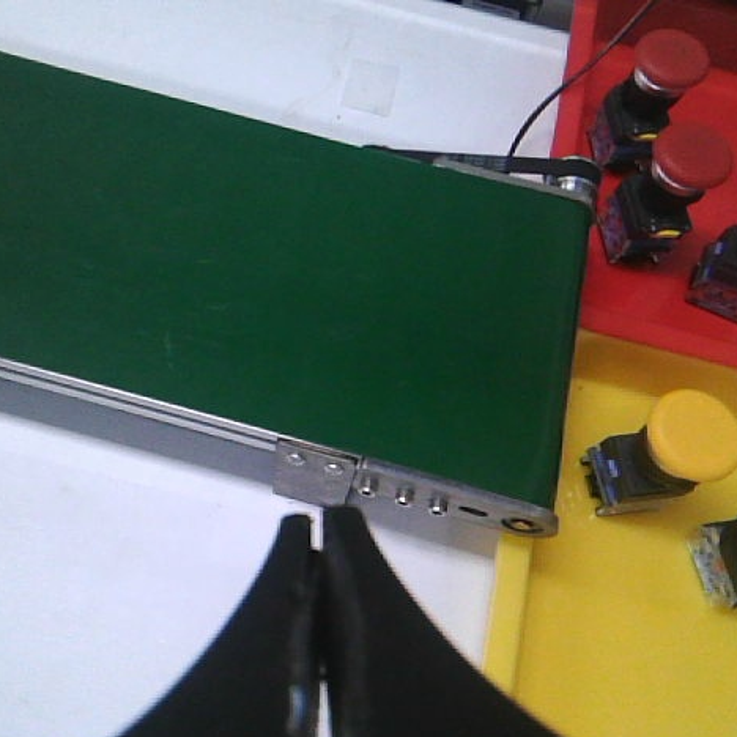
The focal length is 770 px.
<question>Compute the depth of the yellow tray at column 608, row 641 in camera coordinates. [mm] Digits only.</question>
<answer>345</answer>
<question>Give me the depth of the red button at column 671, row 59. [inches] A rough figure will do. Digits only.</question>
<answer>16</answer>
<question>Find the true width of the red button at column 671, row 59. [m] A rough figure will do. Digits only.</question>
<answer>0.04</answer>
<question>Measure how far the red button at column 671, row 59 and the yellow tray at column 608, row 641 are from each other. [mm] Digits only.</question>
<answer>285</answer>
